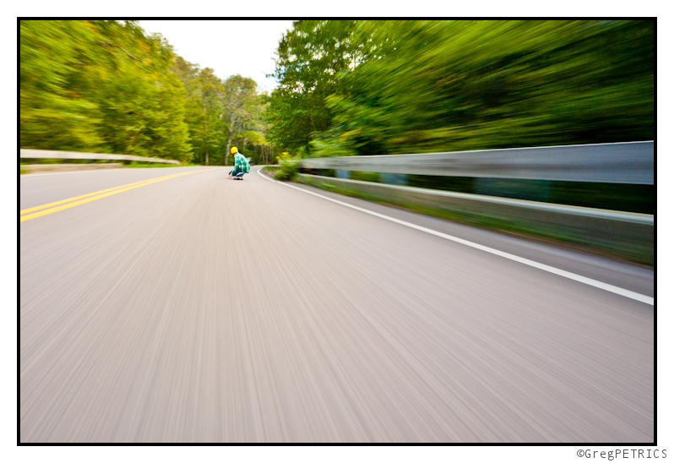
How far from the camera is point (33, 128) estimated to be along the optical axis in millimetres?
16578

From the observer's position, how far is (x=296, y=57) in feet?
65.8

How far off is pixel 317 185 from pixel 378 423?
11.7 m

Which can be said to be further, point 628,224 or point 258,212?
point 258,212

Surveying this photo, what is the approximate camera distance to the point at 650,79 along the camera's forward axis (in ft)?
14.2

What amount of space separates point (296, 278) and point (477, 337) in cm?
151

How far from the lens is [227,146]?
6075 centimetres

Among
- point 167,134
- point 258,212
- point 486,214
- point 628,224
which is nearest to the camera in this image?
point 628,224

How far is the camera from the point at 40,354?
1.70 m

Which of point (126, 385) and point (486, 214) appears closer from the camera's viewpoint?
point (126, 385)

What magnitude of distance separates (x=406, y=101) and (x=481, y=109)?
8.89ft

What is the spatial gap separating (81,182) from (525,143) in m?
11.8

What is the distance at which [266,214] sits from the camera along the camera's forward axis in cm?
649

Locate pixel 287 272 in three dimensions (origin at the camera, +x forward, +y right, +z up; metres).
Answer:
(3.13, -0.44, -0.36)

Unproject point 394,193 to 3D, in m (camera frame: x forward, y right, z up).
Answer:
(7.38, 1.18, 0.80)

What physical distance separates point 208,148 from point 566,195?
64922 mm

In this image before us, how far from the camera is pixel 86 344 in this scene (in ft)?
5.91

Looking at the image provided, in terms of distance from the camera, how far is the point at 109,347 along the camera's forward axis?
5.82ft

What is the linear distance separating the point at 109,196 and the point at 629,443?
929 cm

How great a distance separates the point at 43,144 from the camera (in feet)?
57.8

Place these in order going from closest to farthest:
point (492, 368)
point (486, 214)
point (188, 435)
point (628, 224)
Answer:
point (188, 435) → point (492, 368) → point (628, 224) → point (486, 214)

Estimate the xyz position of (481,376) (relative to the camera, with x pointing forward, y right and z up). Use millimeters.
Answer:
(1631, 661, -664)

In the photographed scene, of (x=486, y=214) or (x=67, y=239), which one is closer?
(x=67, y=239)
